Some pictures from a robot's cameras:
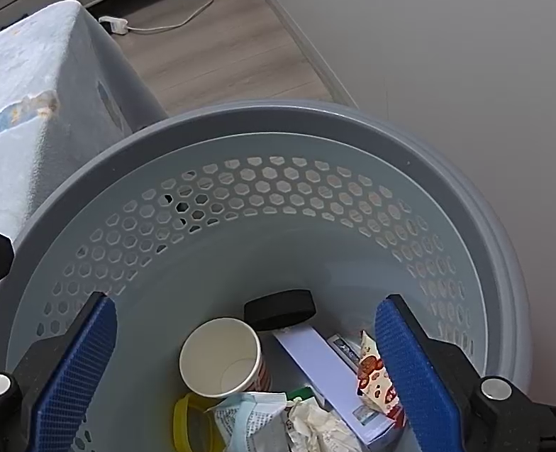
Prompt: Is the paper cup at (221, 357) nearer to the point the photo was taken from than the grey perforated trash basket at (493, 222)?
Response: No

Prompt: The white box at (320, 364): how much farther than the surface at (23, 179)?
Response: Depth-wise, the white box at (320, 364) exceeds the surface at (23, 179) by 7.1 cm.

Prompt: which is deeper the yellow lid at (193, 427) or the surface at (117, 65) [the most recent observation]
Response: Between the yellow lid at (193, 427) and the surface at (117, 65), the more distant from the lens is the surface at (117, 65).

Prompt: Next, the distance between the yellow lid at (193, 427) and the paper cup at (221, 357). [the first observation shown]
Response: distance from the yellow lid at (193, 427) to the paper cup at (221, 357) is roughly 6.9 cm

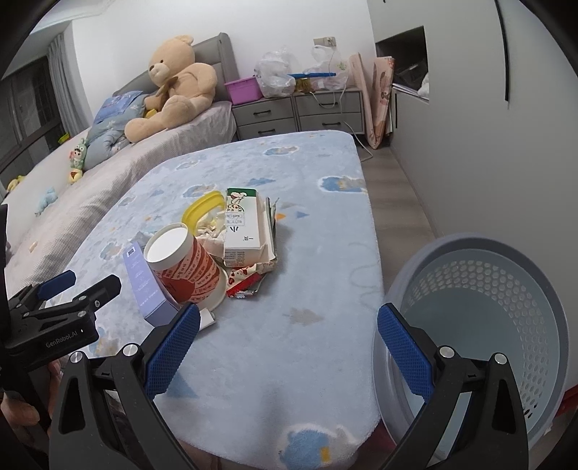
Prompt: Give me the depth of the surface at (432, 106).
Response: From the viewpoint of this photo, the surface at (432, 106) is 63.3 cm away.

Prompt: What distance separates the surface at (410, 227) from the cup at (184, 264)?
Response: Straight-line distance, the surface at (410, 227) to the cup at (184, 264): 93.7 cm.

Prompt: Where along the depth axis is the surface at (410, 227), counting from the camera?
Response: From the lens, the surface at (410, 227) is about 87.2 cm away.

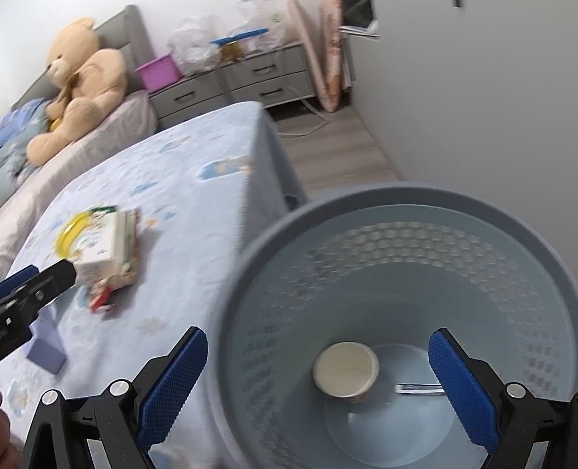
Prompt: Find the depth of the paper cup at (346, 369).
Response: Relative to the camera, the paper cup at (346, 369) sits at a depth of 29.9 cm.

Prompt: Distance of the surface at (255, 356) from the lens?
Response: The surface at (255, 356) has a depth from the camera of 20.4 cm.

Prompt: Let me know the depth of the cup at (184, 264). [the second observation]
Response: Seen from the camera, the cup at (184, 264) lies at a depth of 18.2 cm.

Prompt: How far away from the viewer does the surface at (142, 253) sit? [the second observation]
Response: The distance from the camera to the surface at (142, 253) is 24.6 cm.

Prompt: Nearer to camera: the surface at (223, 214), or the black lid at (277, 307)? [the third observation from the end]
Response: Of the surface at (223, 214) and the black lid at (277, 307), the camera is closer to the surface at (223, 214).

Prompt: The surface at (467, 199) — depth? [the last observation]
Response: The estimated depth of the surface at (467, 199) from the camera is 19.8 cm.

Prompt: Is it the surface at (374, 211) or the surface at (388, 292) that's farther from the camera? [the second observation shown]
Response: Ranking the surface at (374, 211) and the surface at (388, 292) by depth, the farther comes out as the surface at (374, 211).

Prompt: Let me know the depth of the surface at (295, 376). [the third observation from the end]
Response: The estimated depth of the surface at (295, 376) from the camera is 38.2 cm.

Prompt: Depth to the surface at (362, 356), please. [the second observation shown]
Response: The picture puts the surface at (362, 356) at a depth of 16.0 cm.

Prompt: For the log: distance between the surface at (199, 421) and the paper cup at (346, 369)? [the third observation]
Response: The real-world distance between the surface at (199, 421) and the paper cup at (346, 369) is approximately 20.2 cm.

